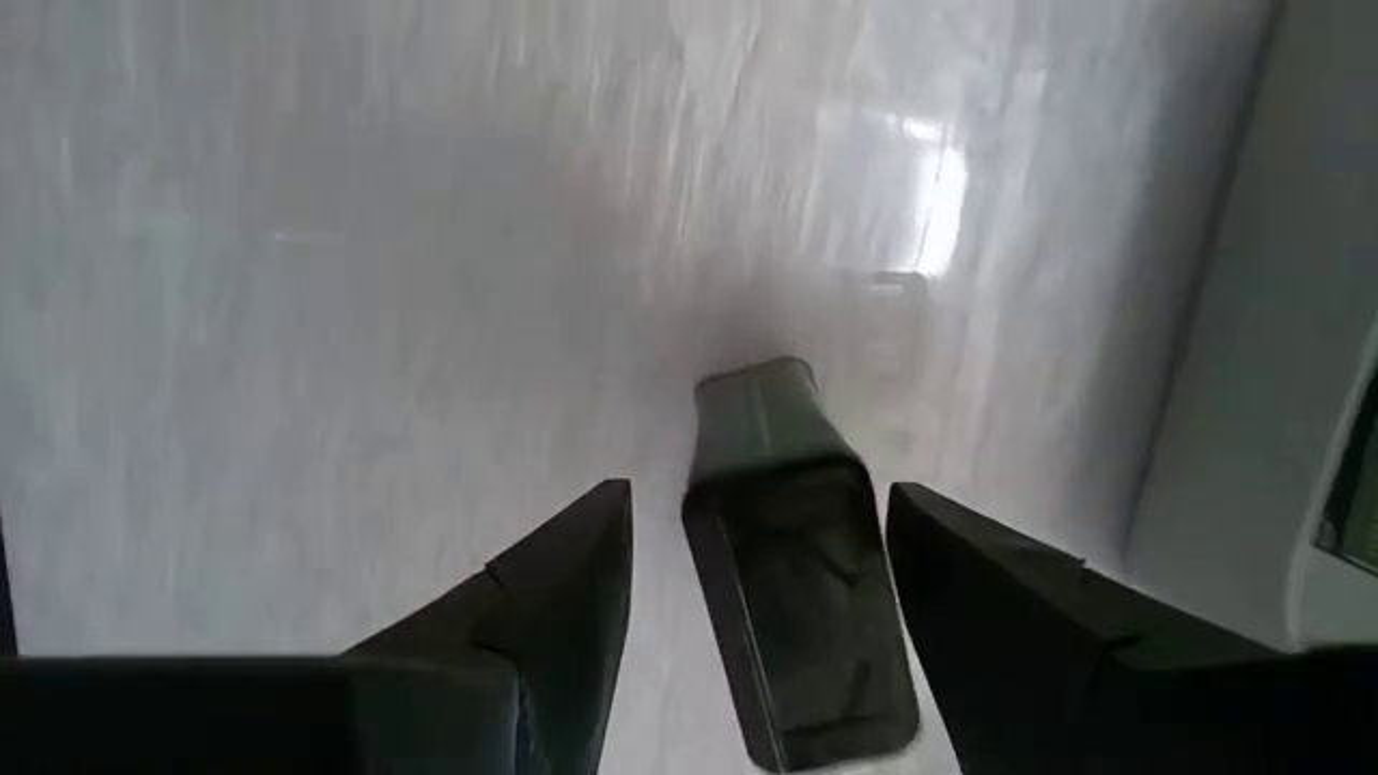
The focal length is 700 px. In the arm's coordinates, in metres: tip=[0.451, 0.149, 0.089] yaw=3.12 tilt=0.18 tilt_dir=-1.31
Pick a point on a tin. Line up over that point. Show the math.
Tin: at (793, 567)
Spot straight below the gripper: (759, 509)
Offset right in the picture ~ 0.005 m
Offset up in the picture ~ -0.008 m
Picture right, in the arm's axes = (cos(yaw), sin(yaw)) = (cos(3.12), sin(3.12)) = (-1.000, 0.022)
Picture up, in the arm's axes = (-sin(yaw), cos(yaw)) = (-0.022, -1.000)
Move = offset right * picture right + offset up * picture up = 0.005 * (-1.000, 0.022) + (-0.008) * (-0.022, -1.000) = (-0.005, 0.008) m
New position = tip + move = (0.451, 0.149) + (-0.005, 0.008) = (0.446, 0.157) m
Distance to move = sqrt((-0.005)**2 + 0.008**2) = 0.009 m
Lined up before moving (within 0.02 m)? 0.009 < 0.02, so yes
